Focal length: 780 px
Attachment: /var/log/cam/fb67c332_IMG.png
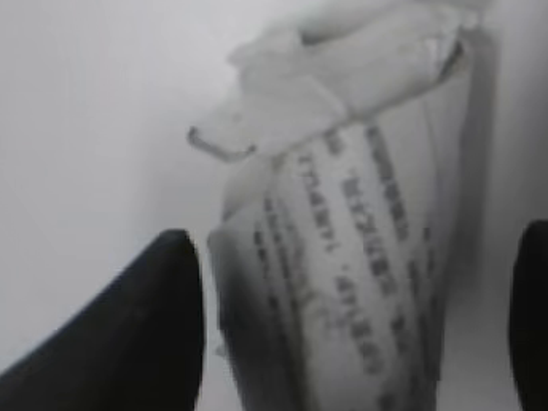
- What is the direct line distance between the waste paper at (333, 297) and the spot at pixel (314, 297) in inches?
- 0.1 inches
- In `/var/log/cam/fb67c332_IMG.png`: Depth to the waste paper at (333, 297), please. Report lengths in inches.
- 3.5 inches
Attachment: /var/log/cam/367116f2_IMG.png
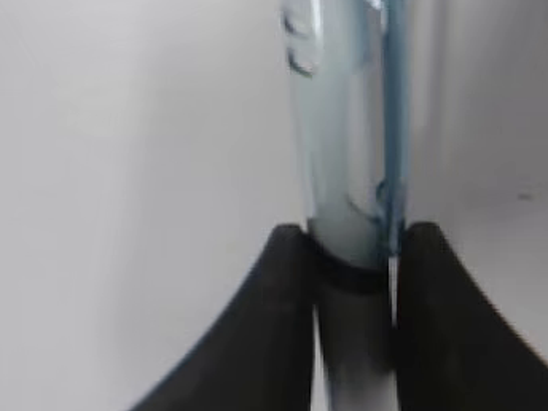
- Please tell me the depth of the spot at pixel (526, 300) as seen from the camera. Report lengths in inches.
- 5.8 inches
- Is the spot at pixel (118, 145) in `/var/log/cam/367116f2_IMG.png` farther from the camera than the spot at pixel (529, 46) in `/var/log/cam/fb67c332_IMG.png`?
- yes
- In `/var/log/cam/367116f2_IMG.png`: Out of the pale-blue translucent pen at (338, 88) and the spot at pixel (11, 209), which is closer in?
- the pale-blue translucent pen at (338, 88)
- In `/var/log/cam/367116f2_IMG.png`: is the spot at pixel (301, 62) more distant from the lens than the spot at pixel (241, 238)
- no
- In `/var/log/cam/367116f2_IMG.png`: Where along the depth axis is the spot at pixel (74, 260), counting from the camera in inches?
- 6.1 inches
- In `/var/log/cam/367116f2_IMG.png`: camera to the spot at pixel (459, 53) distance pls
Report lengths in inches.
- 4.8 inches
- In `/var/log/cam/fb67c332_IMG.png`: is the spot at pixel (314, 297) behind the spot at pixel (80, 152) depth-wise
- no
